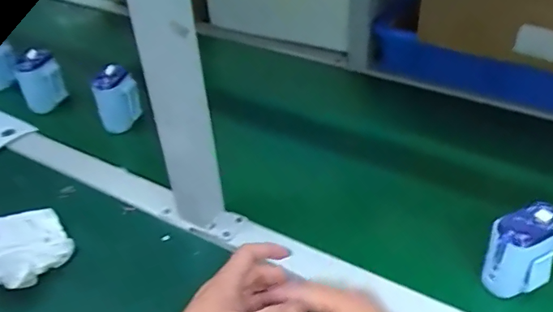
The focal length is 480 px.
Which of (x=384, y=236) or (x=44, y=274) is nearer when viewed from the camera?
(x=44, y=274)

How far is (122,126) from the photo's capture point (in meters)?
0.780

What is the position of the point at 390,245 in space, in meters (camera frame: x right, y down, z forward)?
(0.137, 0.107, 0.573)

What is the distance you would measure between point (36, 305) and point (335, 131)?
0.470 meters

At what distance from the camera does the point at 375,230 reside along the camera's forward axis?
1.940ft

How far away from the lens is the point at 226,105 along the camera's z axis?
0.844 m

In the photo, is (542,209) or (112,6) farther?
(112,6)

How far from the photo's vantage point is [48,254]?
53.1 centimetres

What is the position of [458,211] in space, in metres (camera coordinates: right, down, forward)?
(0.209, 0.064, 0.543)

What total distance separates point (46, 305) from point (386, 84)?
22.78 inches

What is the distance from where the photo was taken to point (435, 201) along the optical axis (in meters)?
0.559

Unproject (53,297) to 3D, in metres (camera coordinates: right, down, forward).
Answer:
(-0.283, 0.180, 0.639)

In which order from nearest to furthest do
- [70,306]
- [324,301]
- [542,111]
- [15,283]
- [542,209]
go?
[324,301]
[542,209]
[15,283]
[70,306]
[542,111]

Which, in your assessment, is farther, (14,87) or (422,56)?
(14,87)

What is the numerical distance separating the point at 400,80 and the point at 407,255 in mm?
322

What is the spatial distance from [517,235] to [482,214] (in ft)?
0.336

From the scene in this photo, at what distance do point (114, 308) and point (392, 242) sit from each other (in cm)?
37.5

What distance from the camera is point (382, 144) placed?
747 millimetres

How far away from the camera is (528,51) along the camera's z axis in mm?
641

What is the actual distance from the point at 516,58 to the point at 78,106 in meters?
0.701

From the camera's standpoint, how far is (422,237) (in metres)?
0.558

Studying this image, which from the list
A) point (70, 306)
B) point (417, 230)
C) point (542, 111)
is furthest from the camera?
point (542, 111)

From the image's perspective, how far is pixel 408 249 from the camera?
0.562 metres
